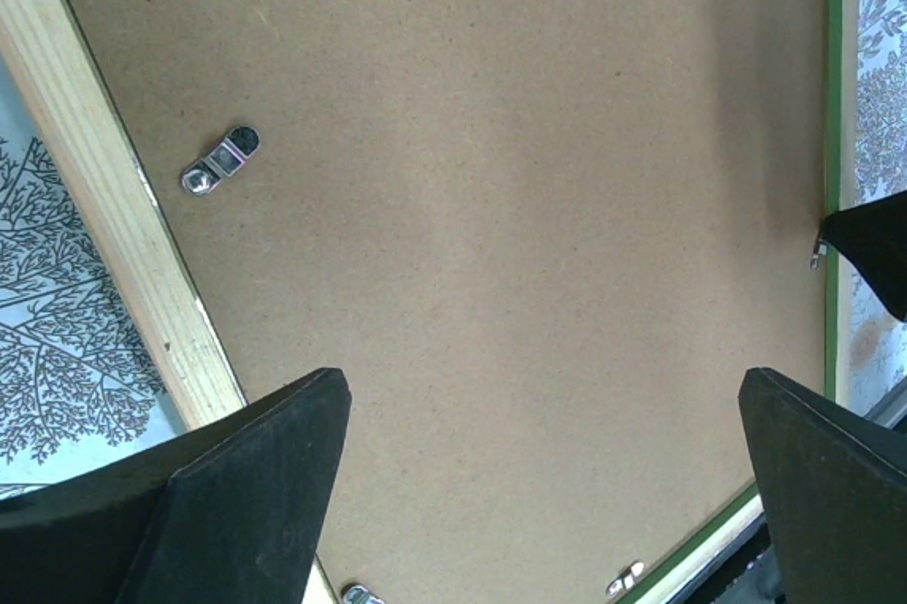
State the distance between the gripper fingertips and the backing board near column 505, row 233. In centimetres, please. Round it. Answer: ~11 centimetres
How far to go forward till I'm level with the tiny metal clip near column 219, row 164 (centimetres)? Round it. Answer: ~6 centimetres
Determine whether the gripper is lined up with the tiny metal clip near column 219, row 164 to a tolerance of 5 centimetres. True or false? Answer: false
